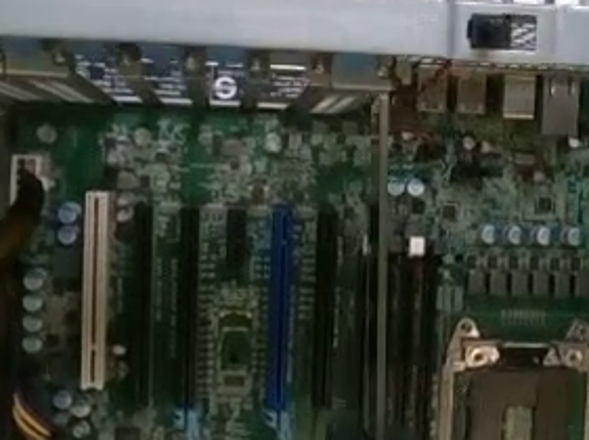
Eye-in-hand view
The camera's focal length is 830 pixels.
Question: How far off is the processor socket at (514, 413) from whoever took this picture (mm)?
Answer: 392

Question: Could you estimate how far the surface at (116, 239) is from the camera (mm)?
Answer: 370

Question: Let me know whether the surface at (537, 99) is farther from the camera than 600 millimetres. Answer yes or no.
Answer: No.

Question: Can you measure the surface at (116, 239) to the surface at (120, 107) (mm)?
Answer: 59

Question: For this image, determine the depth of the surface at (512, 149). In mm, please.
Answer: 385

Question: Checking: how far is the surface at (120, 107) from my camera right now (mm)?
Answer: 369

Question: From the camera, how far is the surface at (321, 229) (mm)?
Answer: 375

